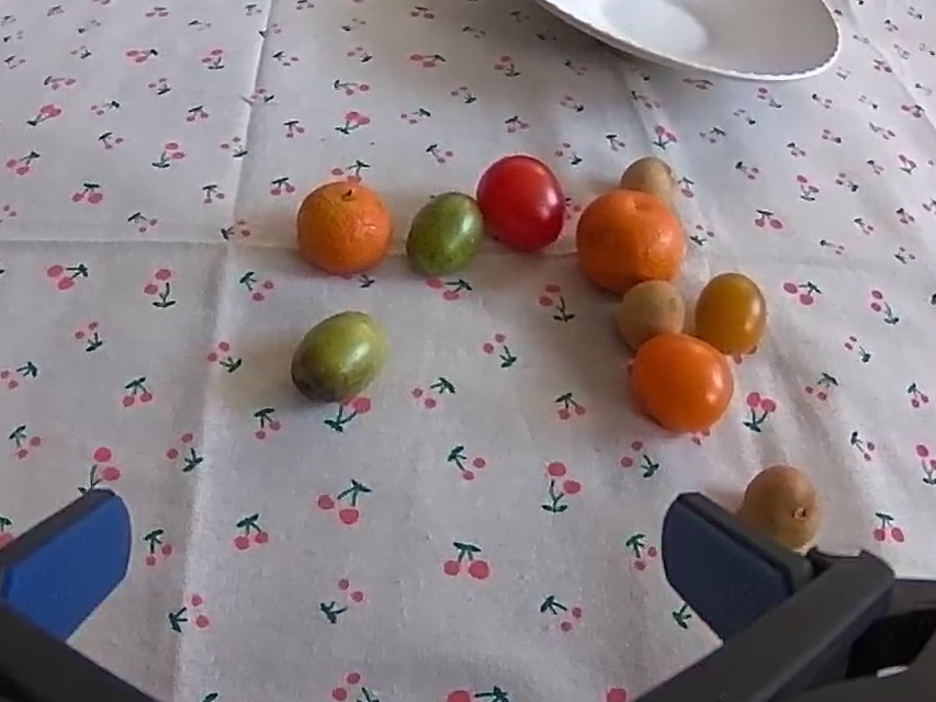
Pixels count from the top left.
Input: From the camera's view, would pushing the green fruit near (342,353) on its right side make it slide toward the red tomato near (519,195)?
Output: no
Input: Which way, right or left in the camera view, would the green fruit near (342,353) need to slide to close the horizontal gap with the red tomato near (519,195)?
Output: right
